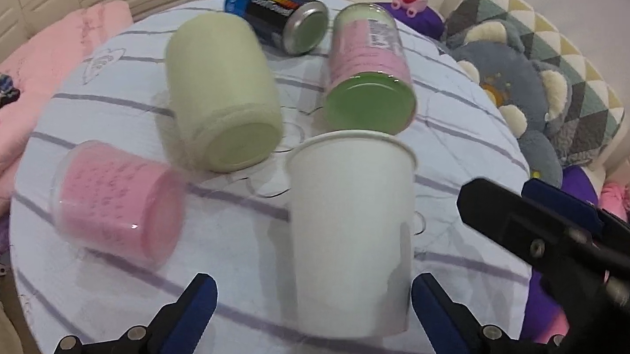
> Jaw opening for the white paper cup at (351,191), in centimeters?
roughly 5.5 centimeters
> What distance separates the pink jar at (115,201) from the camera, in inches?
roughly 4.2 inches
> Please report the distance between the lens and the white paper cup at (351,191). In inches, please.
roughly 4.4 inches
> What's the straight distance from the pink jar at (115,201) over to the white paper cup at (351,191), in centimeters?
roughly 11.2 centimeters
